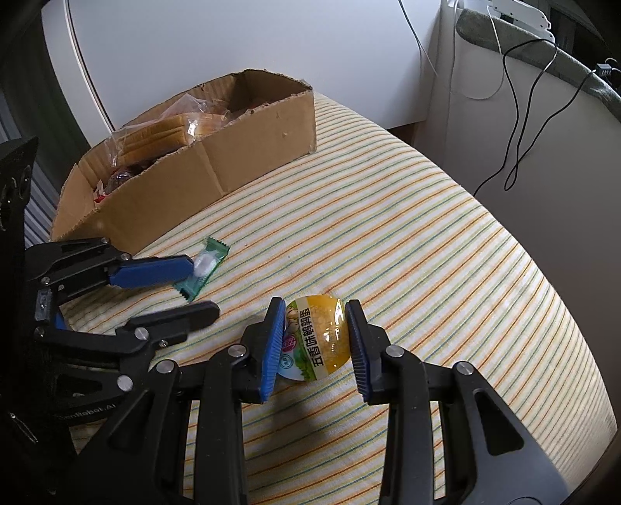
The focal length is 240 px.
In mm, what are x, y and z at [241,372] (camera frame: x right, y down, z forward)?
(-24, 43, 70)

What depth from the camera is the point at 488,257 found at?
13.8cm

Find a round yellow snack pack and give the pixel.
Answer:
[318, 338]

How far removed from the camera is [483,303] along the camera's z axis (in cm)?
12.1

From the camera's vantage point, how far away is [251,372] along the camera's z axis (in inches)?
2.77

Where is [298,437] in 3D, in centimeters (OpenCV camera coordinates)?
(-0.7, 9.8, 9.3)

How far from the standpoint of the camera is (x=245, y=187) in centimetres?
19.5

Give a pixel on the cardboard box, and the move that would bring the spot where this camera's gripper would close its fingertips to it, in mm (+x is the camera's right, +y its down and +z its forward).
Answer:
(217, 171), offset (-72, -93, 36)

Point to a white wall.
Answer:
(232, 35)

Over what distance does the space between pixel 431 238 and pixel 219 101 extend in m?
0.299

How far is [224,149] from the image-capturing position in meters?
0.155

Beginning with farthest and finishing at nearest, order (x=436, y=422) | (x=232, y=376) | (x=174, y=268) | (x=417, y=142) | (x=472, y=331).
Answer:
(x=417, y=142) → (x=174, y=268) → (x=472, y=331) → (x=436, y=422) → (x=232, y=376)

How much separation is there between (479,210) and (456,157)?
0.396 meters

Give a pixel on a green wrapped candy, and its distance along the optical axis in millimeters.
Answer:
(202, 267), 153 millimeters

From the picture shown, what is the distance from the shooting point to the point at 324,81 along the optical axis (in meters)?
0.328

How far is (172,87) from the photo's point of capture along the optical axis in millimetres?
226

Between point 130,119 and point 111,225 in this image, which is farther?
point 130,119

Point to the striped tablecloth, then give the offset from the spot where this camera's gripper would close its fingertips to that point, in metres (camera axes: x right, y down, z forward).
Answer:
[388,241], offset (0.050, -0.039, 0.025)

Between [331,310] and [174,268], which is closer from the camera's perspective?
[331,310]

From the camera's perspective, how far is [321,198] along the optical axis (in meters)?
0.180

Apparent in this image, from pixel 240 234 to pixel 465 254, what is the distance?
6.37 inches

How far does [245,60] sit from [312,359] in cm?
35.3
